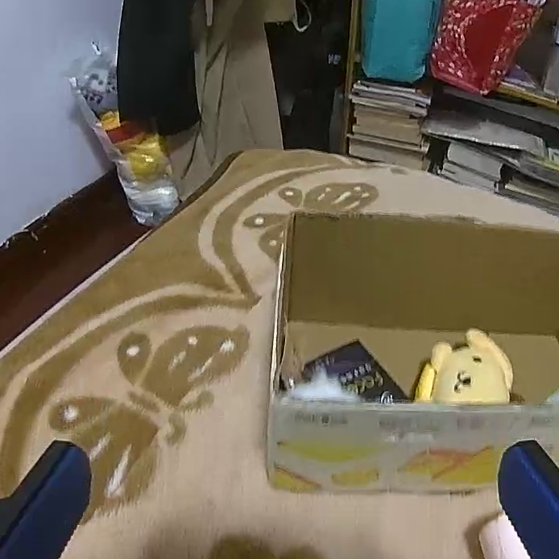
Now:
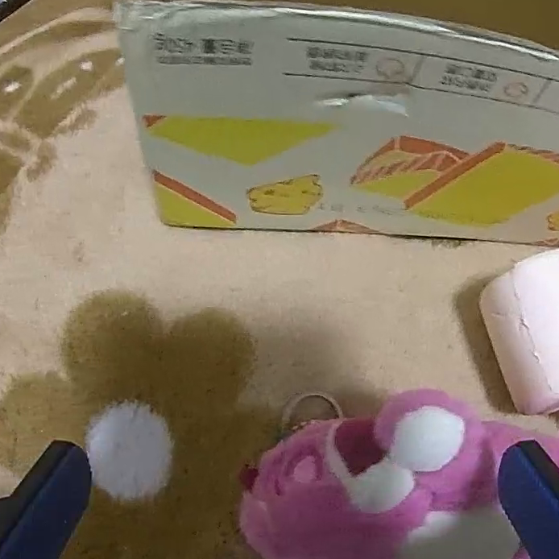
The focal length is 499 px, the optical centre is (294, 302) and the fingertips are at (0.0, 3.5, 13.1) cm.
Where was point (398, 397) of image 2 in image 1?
out of view
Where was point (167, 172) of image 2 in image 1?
[282, 465]
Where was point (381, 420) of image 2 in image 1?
out of view
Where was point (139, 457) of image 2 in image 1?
out of view
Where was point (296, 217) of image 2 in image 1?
[360, 486]
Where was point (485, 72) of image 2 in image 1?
[478, 420]
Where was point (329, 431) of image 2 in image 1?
out of view
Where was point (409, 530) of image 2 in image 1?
out of view
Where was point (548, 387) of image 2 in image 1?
out of view
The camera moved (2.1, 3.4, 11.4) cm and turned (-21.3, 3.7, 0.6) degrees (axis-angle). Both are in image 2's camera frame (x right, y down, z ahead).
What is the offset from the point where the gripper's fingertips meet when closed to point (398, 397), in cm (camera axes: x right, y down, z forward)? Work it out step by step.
Same point in image 1: out of view, so can't triangulate
Estimated depth ≈ 12.4 cm
Right of the camera = (x − centre x) × depth / focal length = (398 − 294) × 12.4 / 499 = 2.6 cm
Down from the camera = (y − centre y) × depth / focal length = (397 − 302) × 12.4 / 499 = 2.4 cm
From the fingertips = (right, down, depth) − fingertips = (2.6, 2.4, 12.4) − (0.0, 3.5, 13.1) = (2.6, -1.1, -0.7) cm
If I closed now, would that point be between the fingertips? maybe
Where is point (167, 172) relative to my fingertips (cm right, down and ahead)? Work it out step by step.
Same point in image 1: (282, 465)
Lens distortion: too large to triangulate
Estimated depth ≈ 16.5 cm
Right of the camera ≈ -4.4 cm
Down from the camera ≈ -4.5 cm
From the fingertips = (right, down, depth) − fingertips = (-4.4, -4.5, 16.5) − (0.0, 3.5, 13.1) = (-4.4, -8.0, 3.4) cm
If I closed now, would that point be between the fingertips? no
